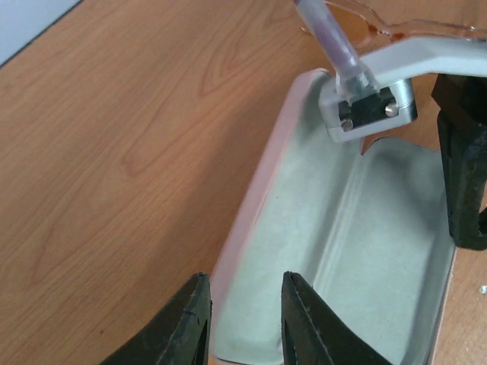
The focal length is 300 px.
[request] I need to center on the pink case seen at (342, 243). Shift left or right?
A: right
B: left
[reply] A: right
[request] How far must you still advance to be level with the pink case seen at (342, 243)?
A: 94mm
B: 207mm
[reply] A: 94mm
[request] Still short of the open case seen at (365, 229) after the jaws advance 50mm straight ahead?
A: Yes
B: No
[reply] A: Yes
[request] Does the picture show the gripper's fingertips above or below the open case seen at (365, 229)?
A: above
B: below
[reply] B: below
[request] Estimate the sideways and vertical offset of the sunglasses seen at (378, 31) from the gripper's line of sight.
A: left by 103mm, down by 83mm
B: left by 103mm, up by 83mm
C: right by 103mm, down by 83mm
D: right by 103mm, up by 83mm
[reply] D: right by 103mm, up by 83mm
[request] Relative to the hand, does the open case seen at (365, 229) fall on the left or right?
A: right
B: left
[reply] A: right
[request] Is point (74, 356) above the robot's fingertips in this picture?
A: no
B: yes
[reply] A: no
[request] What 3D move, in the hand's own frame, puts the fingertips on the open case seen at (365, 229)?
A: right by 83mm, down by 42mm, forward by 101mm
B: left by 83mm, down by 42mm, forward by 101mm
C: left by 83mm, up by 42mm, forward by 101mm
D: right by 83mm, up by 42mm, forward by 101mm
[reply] A: right by 83mm, down by 42mm, forward by 101mm
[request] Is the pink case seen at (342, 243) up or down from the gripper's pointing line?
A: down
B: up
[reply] A: down
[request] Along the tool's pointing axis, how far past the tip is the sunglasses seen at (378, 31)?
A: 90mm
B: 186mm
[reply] B: 186mm
